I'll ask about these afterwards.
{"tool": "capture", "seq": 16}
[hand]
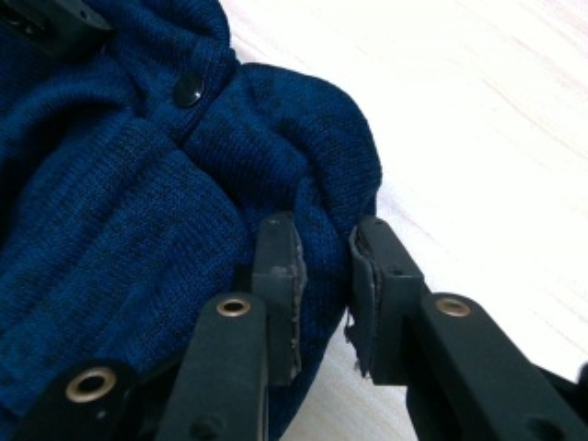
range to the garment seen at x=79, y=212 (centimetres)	10.0
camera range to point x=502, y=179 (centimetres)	18.6
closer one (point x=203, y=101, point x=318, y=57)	point x=203, y=101
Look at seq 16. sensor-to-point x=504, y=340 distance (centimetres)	6.2
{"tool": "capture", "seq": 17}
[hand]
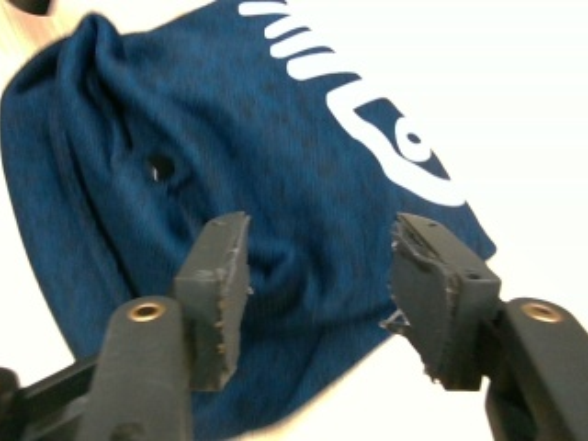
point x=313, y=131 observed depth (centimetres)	17.5
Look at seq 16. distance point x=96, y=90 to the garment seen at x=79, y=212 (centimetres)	3.9
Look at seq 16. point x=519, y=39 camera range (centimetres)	21.9
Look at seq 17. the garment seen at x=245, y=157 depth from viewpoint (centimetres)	16.7
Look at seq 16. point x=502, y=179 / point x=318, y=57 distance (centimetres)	10.8
